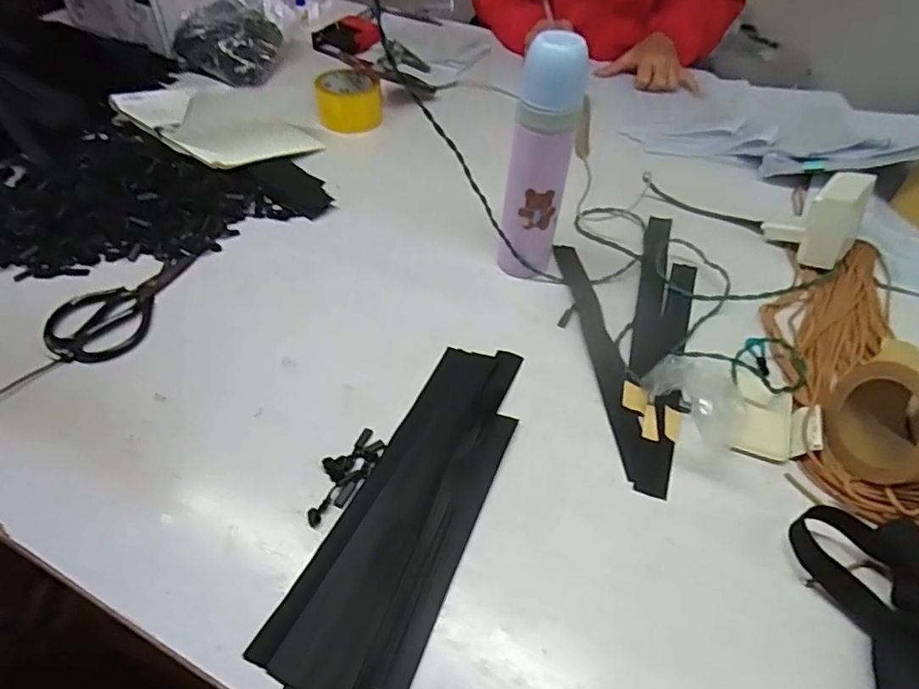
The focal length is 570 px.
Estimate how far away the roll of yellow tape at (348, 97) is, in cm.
93.1
